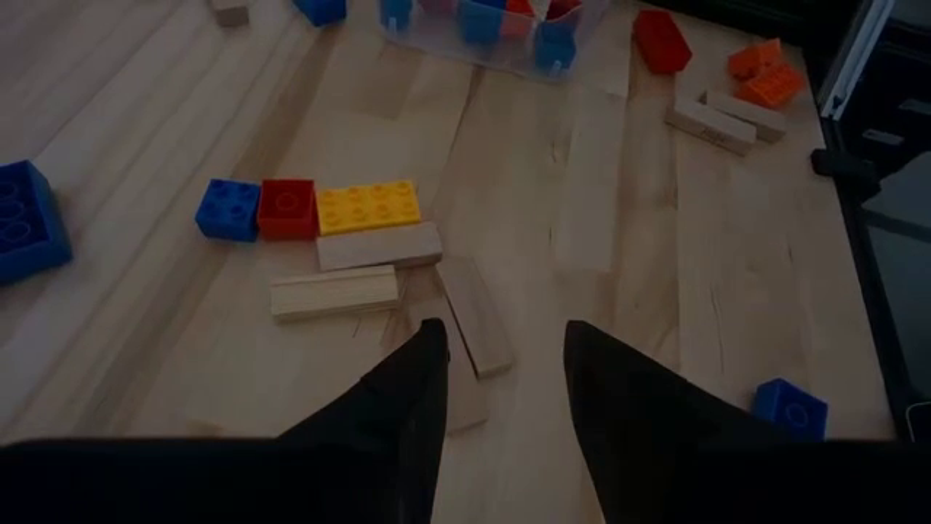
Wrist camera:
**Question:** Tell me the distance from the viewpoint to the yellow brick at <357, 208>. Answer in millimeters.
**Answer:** Its depth is about 299 mm.

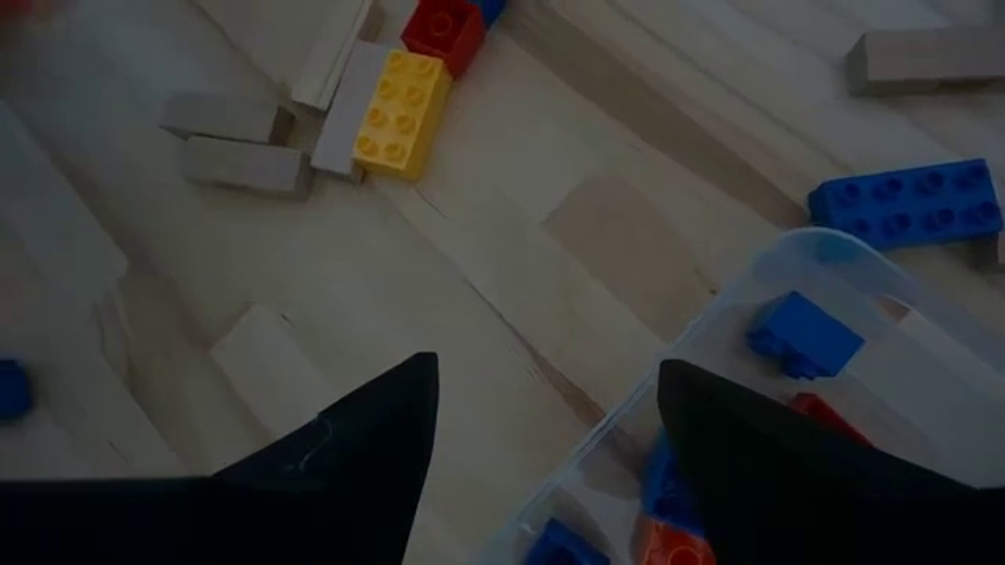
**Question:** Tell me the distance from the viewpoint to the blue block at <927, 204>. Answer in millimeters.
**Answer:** Its depth is about 215 mm.

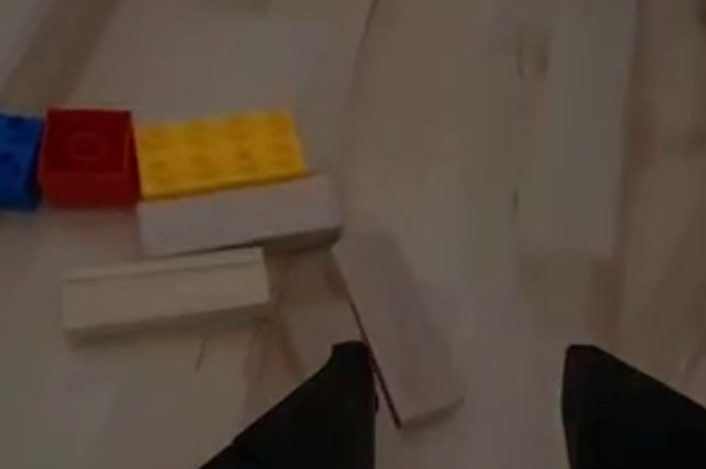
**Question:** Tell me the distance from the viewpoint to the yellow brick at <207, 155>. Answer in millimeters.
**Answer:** Its depth is about 298 mm.

